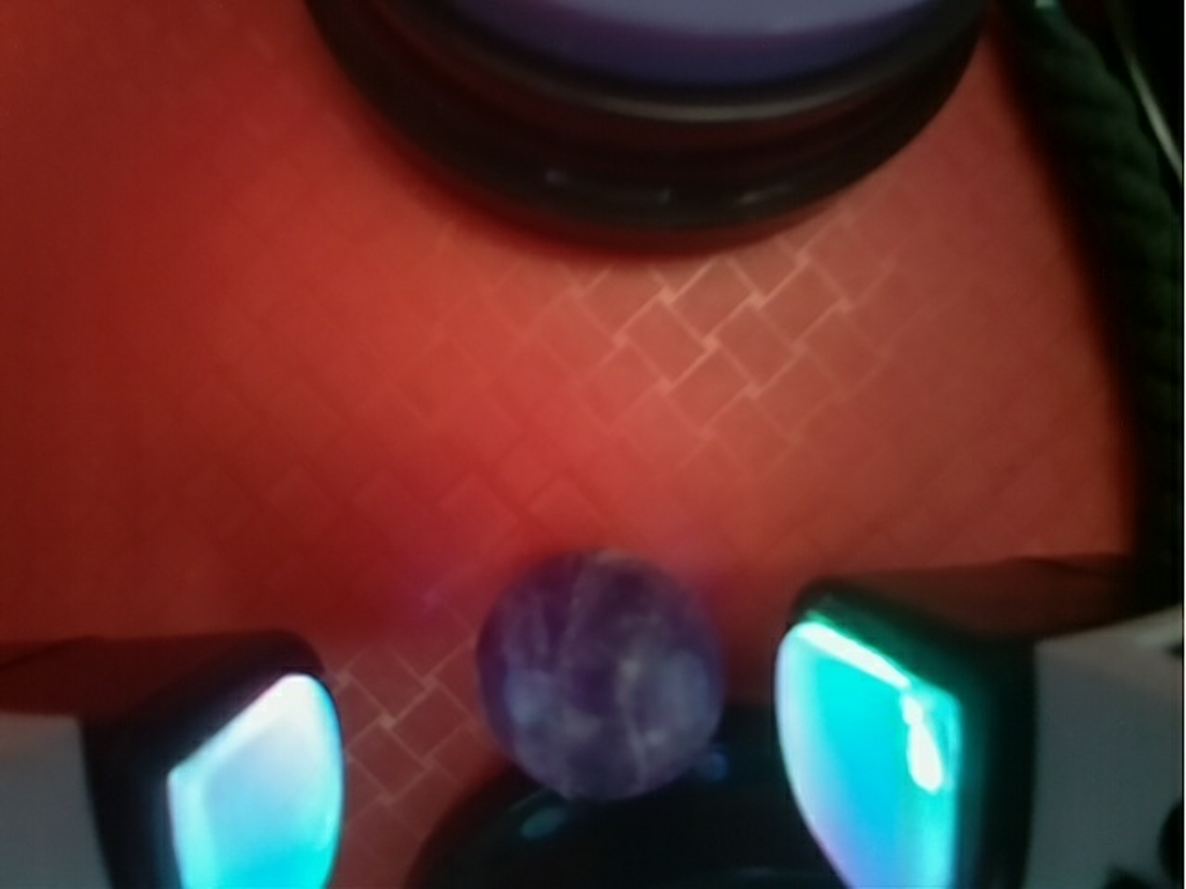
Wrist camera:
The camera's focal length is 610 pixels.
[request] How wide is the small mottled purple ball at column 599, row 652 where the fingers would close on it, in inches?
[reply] 1.0 in
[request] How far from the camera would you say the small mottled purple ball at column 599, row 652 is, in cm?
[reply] 5.7 cm
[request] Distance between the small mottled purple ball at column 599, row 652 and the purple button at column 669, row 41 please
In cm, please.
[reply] 5.3 cm
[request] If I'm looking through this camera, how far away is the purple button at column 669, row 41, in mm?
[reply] 47 mm
